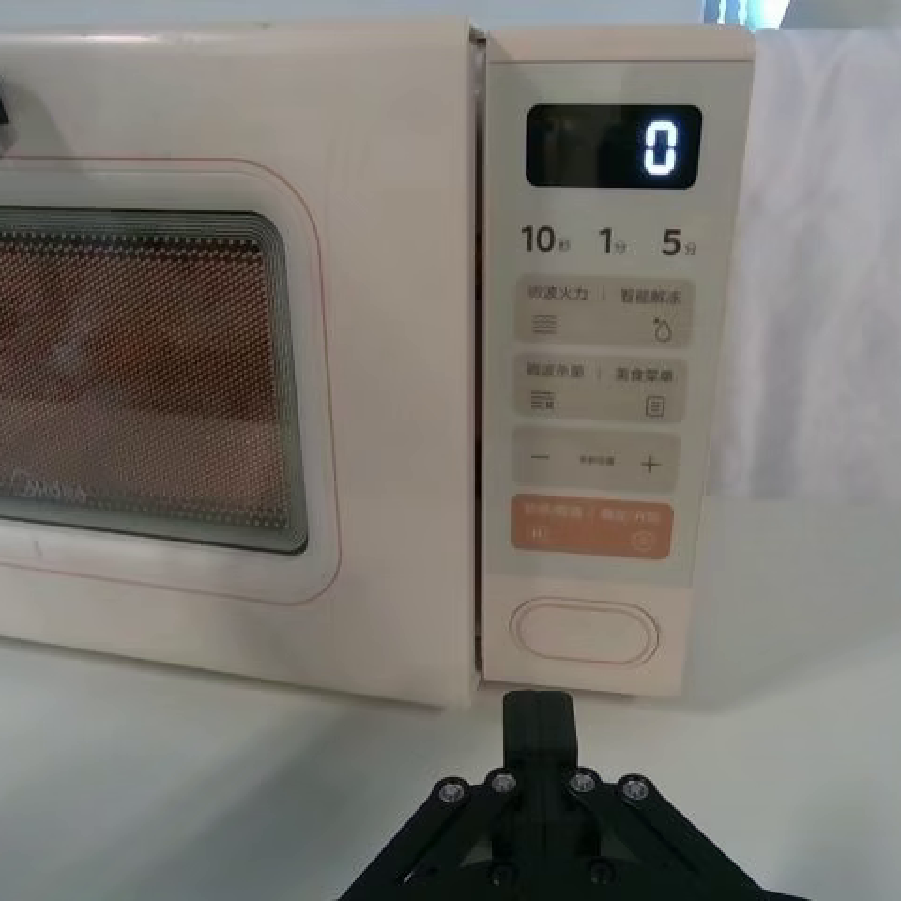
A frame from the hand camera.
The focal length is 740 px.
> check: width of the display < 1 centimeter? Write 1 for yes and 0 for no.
0
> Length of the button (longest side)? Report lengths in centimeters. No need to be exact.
~6 centimeters
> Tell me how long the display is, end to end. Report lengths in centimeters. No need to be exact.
~5 centimeters
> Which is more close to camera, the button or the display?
the display
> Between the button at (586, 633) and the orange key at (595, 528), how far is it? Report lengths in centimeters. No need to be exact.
~5 centimeters
